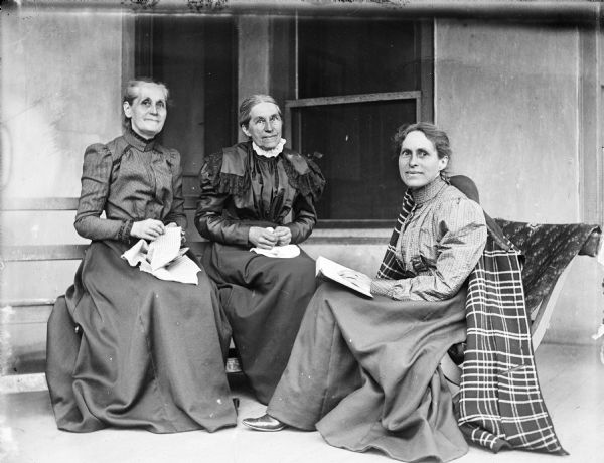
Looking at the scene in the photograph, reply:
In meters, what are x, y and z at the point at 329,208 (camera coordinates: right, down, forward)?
(0.22, -0.18, 4.91)

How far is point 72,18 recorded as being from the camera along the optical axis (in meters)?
4.60

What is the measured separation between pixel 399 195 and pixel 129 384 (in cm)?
263

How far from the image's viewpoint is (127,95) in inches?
132

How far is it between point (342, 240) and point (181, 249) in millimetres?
1763

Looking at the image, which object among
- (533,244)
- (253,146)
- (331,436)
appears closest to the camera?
(331,436)

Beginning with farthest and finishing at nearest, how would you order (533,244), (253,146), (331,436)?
(253,146) → (533,244) → (331,436)

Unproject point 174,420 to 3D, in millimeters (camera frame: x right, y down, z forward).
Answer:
(-568, 842, 2791)

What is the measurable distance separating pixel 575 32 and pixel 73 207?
11.7 feet

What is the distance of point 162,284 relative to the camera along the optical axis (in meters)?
2.98

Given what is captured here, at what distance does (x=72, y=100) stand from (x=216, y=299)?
89.5 inches

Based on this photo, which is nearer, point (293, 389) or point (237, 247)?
point (293, 389)

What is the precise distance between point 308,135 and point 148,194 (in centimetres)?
190

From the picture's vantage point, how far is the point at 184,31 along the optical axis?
4.79 m

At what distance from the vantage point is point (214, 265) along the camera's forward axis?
356 cm

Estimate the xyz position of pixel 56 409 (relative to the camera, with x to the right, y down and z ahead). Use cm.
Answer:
(-113, 82, 289)

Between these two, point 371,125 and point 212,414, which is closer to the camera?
point 212,414

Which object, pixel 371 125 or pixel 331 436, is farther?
pixel 371 125

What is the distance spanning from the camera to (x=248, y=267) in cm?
337

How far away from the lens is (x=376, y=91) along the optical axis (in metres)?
4.74

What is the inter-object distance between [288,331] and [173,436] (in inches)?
32.3

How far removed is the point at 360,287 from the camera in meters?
2.76

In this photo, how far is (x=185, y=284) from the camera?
3.03 meters
